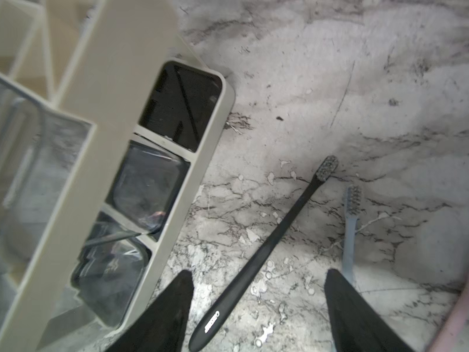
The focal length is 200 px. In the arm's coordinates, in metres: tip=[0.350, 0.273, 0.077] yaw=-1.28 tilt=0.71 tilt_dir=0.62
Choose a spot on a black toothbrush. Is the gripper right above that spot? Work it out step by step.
Black toothbrush: pixel (268, 244)
Spot straight below the gripper: (282, 255)
Error right in the picture ~ -0.011 m
Error up in the picture ~ 0.009 m
Picture right, in the arm's axes = (cos(yaw), sin(yaw)) = (cos(-1.28), sin(-1.28)) = (0.287, -0.958)
Picture up, in the arm's axes = (-sin(yaw), cos(yaw)) = (0.958, 0.287)
Move = error right * picture right + error up * picture up = -0.011 * (0.287, -0.958) + 0.009 * (0.958, 0.287) = (0.005, 0.013) m
Target = tip + move = (0.350, 0.273) + (0.005, 0.013) = (0.355, 0.286) m
Distance to move = sqrt(0.005**2 + 0.013**2) = 0.014 m
Lined up (within 0.02 m)? 0.014 < 0.02, so yes
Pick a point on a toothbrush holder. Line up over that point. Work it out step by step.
Toothbrush holder: pixel (122, 60)
Spot straight below the gripper: (282, 255)
Error right in the picture ~ -0.060 m
Error up in the picture ~ 0.098 m
Picture right, in the arm's axes = (cos(yaw), sin(yaw)) = (cos(-1.28), sin(-1.28)) = (0.287, -0.958)
Picture up, in the arm's axes = (-sin(yaw), cos(yaw)) = (0.958, 0.287)
Move = error right * picture right + error up * picture up = -0.060 * (0.287, -0.958) + 0.098 * (0.958, 0.287) = (0.077, 0.086) m
Target = tip + move = (0.350, 0.273) + (0.077, 0.086) = (0.427, 0.359) m
Distance to move = sqrt(0.077**2 + 0.086**2) = 0.115 m
Lined up before the move (within 0.02 m)? 0.115 >= 0.02, so no
